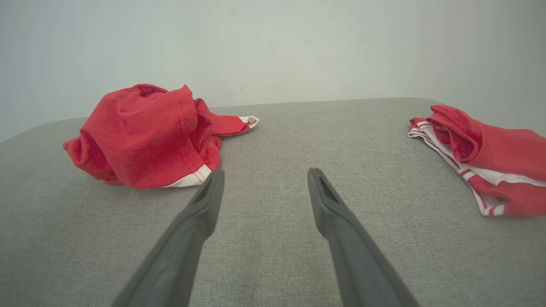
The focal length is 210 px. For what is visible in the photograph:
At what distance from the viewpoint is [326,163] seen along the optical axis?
256 mm

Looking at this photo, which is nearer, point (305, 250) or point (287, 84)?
point (305, 250)

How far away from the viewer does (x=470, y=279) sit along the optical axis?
151 mm

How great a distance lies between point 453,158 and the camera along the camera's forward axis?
24.0 centimetres

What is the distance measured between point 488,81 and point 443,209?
638mm

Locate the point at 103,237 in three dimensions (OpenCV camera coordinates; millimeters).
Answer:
(-168, 67, 201)

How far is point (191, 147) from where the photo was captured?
0.237 metres

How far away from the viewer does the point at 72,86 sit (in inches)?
25.26

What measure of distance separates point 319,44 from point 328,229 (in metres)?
0.590

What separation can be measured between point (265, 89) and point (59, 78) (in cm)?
66.3

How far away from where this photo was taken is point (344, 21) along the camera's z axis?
0.516 m

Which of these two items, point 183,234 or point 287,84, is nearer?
point 183,234

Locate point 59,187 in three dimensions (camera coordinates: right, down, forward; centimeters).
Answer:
(-27.5, 2.3, 25.7)

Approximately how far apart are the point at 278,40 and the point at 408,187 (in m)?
0.505

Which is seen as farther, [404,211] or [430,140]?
[430,140]

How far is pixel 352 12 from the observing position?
1.652ft

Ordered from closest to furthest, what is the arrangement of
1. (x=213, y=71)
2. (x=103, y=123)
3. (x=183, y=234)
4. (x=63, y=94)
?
1. (x=183, y=234)
2. (x=103, y=123)
3. (x=213, y=71)
4. (x=63, y=94)

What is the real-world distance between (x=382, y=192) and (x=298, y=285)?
0.422 feet

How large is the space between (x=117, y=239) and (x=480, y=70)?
868mm

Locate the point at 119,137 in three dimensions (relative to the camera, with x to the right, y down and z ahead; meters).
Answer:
(-0.149, -0.031, 0.197)

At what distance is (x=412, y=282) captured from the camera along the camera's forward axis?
0.154 metres

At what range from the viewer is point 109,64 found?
601 millimetres

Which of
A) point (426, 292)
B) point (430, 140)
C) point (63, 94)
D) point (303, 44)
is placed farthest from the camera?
point (63, 94)
